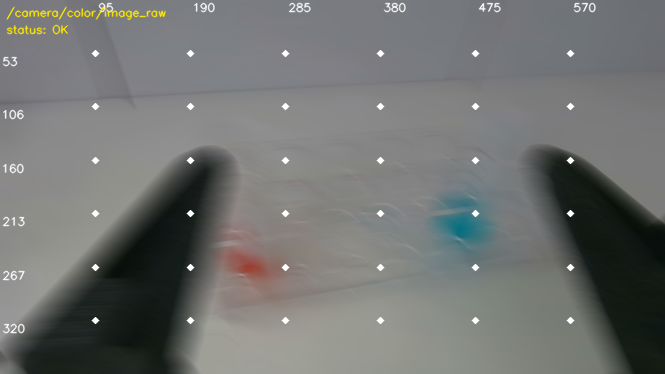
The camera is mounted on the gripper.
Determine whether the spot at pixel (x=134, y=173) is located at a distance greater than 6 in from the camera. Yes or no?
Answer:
Yes.
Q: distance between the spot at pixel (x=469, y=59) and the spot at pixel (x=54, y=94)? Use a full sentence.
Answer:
The distance separating the spot at pixel (x=469, y=59) and the spot at pixel (x=54, y=94) is roughly 18.0 in.
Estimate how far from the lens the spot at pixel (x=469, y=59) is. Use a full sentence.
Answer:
The spot at pixel (x=469, y=59) is at a depth of 18.8 in.
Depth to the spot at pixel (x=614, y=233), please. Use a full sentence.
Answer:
As far as I can tell, the spot at pixel (x=614, y=233) is 3.2 in from the camera.
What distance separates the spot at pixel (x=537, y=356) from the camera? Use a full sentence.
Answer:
Along the camera's viewing axis, the spot at pixel (x=537, y=356) is 10.3 in out.
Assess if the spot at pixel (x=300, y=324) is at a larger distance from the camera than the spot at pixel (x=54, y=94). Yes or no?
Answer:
No.
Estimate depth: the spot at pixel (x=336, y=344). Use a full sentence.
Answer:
Relative to the camera, the spot at pixel (x=336, y=344) sits at a depth of 10.2 in.
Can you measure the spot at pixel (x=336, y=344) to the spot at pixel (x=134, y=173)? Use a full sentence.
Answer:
The spot at pixel (x=134, y=173) lies at a distance from the spot at pixel (x=336, y=344) of about 8.9 in.
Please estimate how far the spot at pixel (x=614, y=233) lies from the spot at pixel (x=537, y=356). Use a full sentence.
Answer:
The estimated distance from the spot at pixel (x=537, y=356) to the spot at pixel (x=614, y=233) is 8.8 in.
